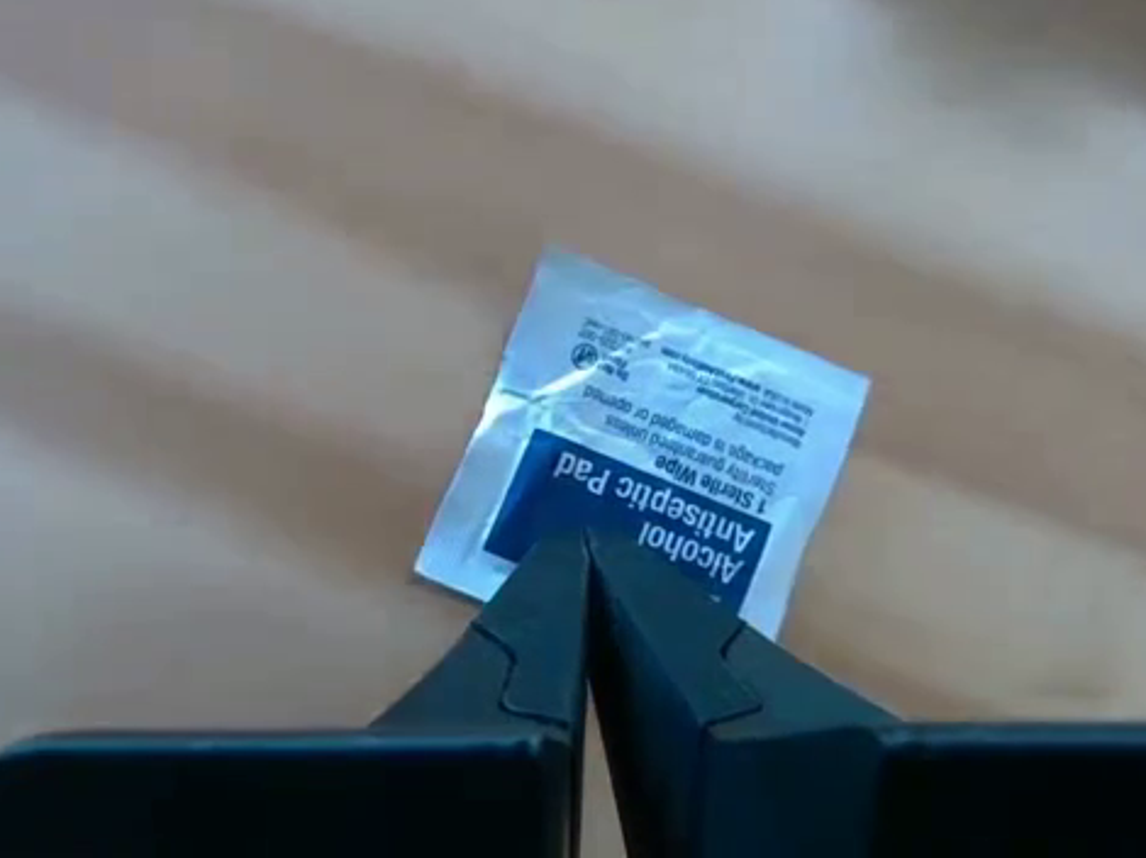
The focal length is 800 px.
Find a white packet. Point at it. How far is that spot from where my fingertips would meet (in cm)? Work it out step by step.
Where the fingertips would meet: at (595, 557), depth ≈ 10.9 cm
White packet: at (666, 427), depth ≈ 11.5 cm
Ahead = object depth - fingertip depth = 11.5 - 10.9 = 0.6 cm
Right of the fingertips ≈ 1.1 cm
Down from the fingertips ≈ -1.8 cm
Straight-line distance = √(ahead² + right² + down²) = √(0.6² + 1.1² + (-1.8)²) = 2.2 cm
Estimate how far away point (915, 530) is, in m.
0.118
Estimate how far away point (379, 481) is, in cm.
11.1
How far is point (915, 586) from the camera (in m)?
0.117
